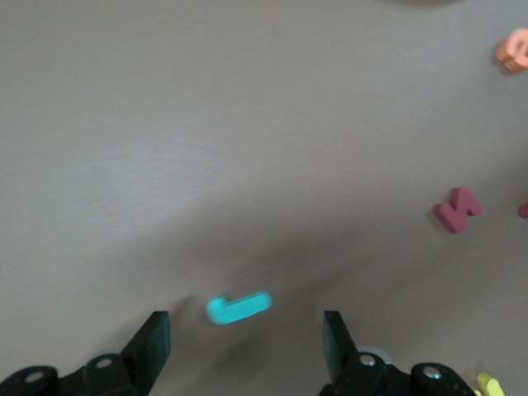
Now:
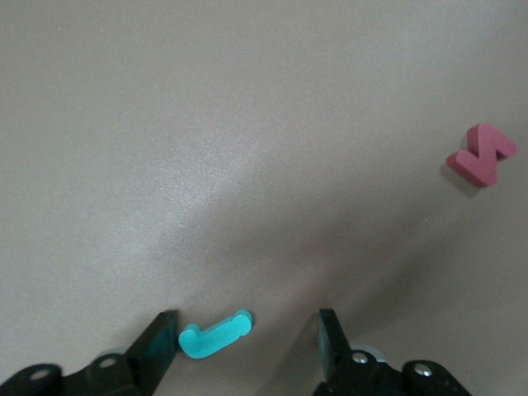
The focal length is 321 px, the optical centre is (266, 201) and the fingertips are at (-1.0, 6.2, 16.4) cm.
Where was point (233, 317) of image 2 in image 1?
[255, 295]
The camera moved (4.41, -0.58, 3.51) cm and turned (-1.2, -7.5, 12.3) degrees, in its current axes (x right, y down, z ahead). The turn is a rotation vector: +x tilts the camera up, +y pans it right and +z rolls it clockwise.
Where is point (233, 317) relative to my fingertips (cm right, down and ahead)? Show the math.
In image 1: (255, 295)
Lens distortion: small
Corrected for the turn = (255, 295) rotated by (1.2, 7.5, -12.3) degrees = (316, 284)
Shift in x = 316 − 233 = 83 px
Pixels from centre = 316 − 266 = 50 px
Depth = (focal length × move right − pixels from centre × move ahead) / shift = (321 × 4.41 − 50 × 3.51) / 83 = (1415.61 − 175.5) / 83 = 1240.11 / 83 = 14.9 cm
Right of the camera = (x − centre x) × depth / focal length = (233 − 266) × 14.9 / 321 = -1.5 cm
Down from the camera = (y − centre y) × depth / focal length = (317 − 201) × 14.9 / 321 = 5.4 cm
From the fingertips = (right, down, depth) − fingertips = (-1.5, 5.4, 14.9) − (-1.0, 6.2, 16.4) = (-0.5, -0.8, -1.5) cm
Between the fingers? yes
